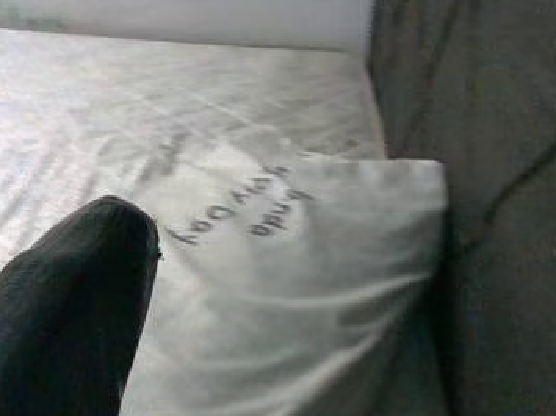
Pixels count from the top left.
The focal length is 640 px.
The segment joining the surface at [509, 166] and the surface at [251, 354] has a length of 8.7 inches.
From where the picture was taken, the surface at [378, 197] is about 22.3 inches away.
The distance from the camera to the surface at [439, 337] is 23.1 inches.
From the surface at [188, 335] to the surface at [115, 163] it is 22.5 inches.
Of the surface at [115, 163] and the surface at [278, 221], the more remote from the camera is the surface at [115, 163].
